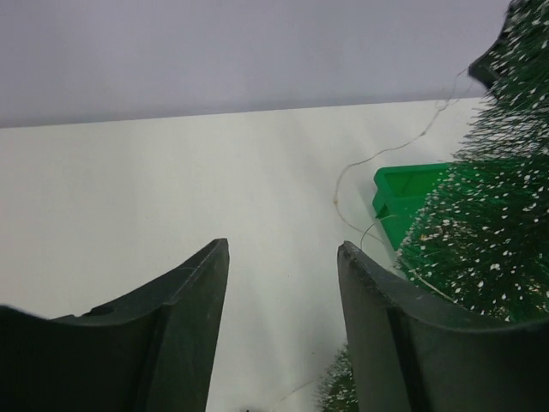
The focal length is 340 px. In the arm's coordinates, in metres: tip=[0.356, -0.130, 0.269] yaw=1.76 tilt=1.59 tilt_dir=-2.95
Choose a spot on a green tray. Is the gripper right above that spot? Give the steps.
Green tray: pixel (405, 186)
Where the gripper would land: (249, 385)
Gap right in the image ≈ 0.212 m
Gap up in the image ≈ 0.266 m
Image right, in the arm's axes = (cos(yaw), sin(yaw)) = (cos(1.76), sin(1.76)) = (-0.188, 0.982)
Image up, in the arm's axes = (-sin(yaw), cos(yaw)) = (-0.982, -0.188)
Move = gap right * image right + gap up * image up = 0.212 * (-0.188, 0.982) + 0.266 * (-0.982, -0.188) = (-0.301, 0.158) m
New position = tip + move = (0.356, -0.130) + (-0.301, 0.158) = (0.055, 0.028) m
Distance to move = sqrt((-0.301)^2 + 0.158^2) = 0.340 m
Lined up (within 0.02 m)? 0.340 >= 0.02, so no
